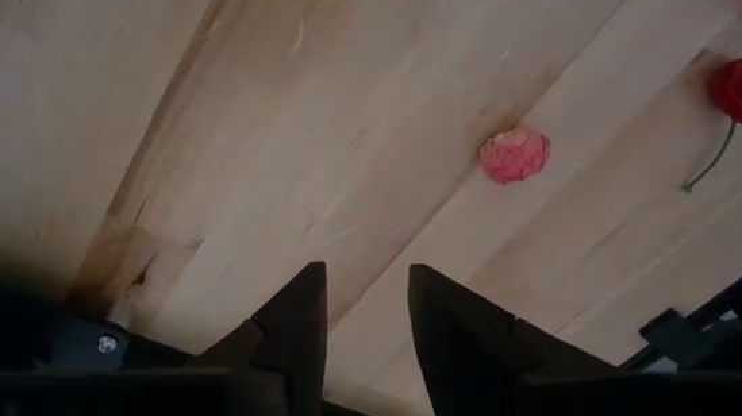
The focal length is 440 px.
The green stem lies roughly 8.6 in from the fingertips.
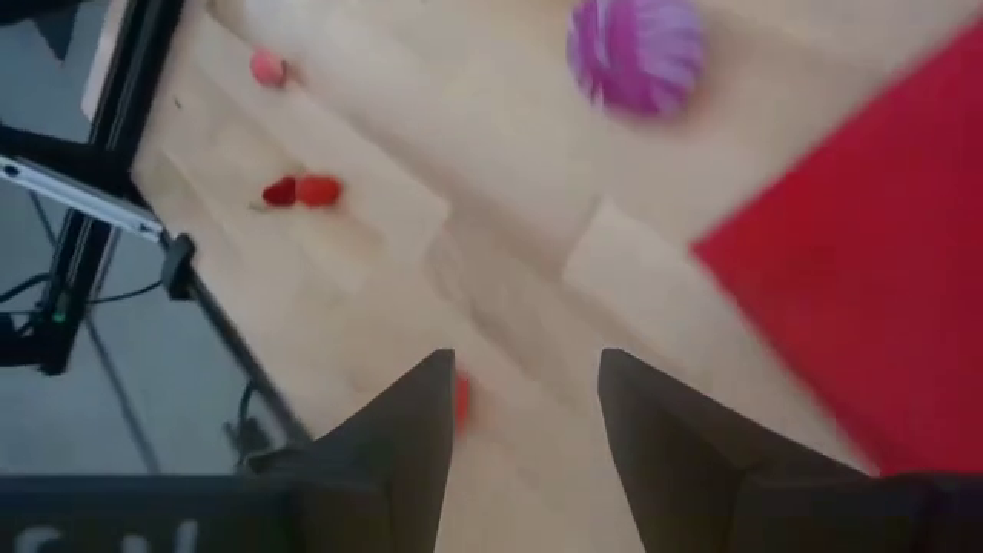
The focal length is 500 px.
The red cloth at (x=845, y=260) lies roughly 5.0 in from the fingertips.
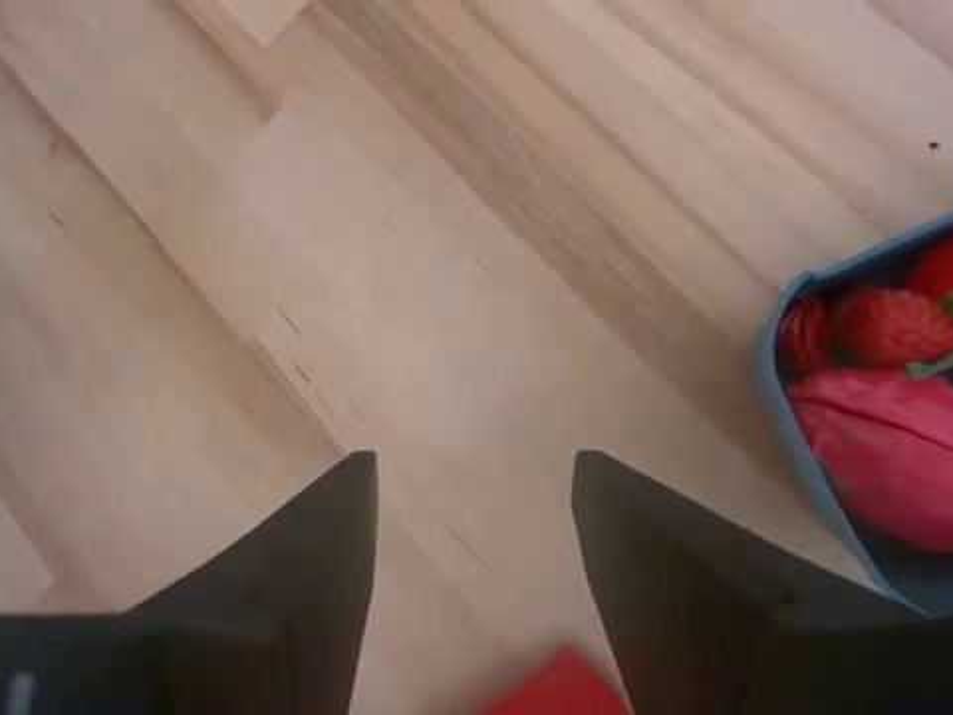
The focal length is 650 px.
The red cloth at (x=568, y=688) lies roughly 6.2 in from the fingertips.
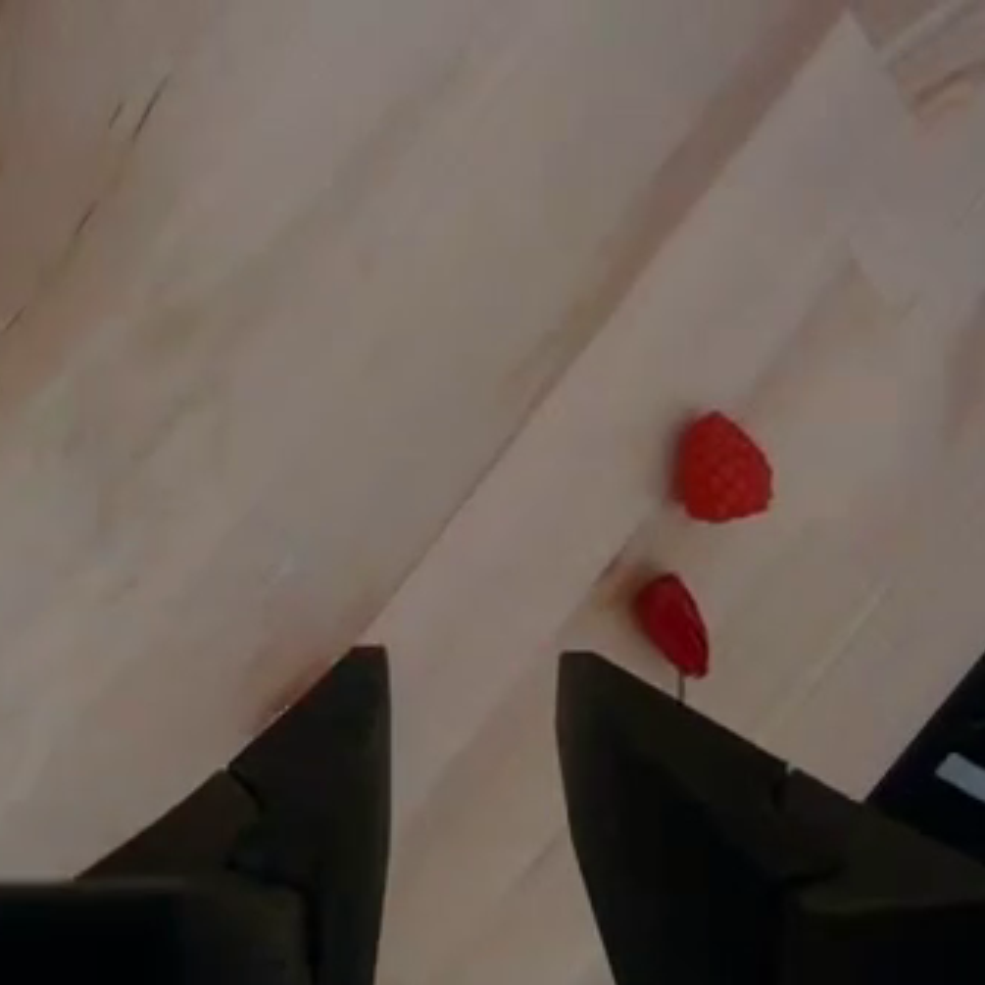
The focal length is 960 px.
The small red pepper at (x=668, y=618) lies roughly 6.2 in from the fingertips.
